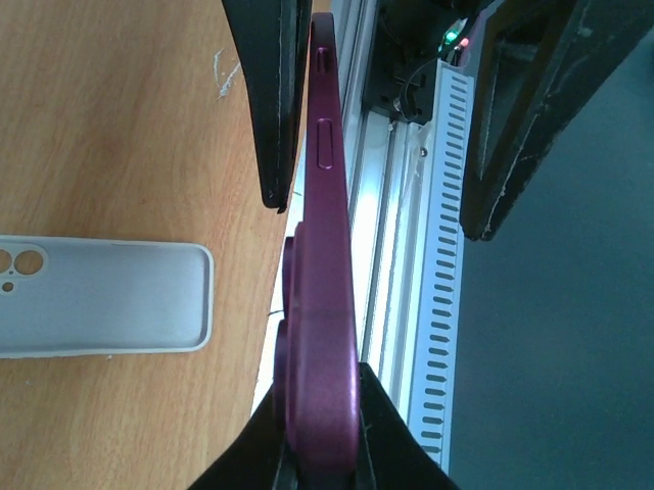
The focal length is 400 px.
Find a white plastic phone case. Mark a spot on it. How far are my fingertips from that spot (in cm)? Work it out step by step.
Where the fingertips would meet: at (326, 383), depth ≈ 9.5 cm
White plastic phone case: at (100, 296), depth ≈ 26.8 cm
Ahead = object depth - fingertip depth = 26.8 - 9.5 = 17.3 cm
Right of the fingertips ≈ -15.1 cm
Down from the fingertips ≈ 0.3 cm
Straight-line distance = sqrt(ahead^2 + right^2 + down^2) = sqrt(17.3^2 + (-15.1)^2 + 0.3^2) = 23.0 cm
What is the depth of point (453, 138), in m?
0.40
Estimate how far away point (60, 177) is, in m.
0.28
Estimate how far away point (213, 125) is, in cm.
32.1
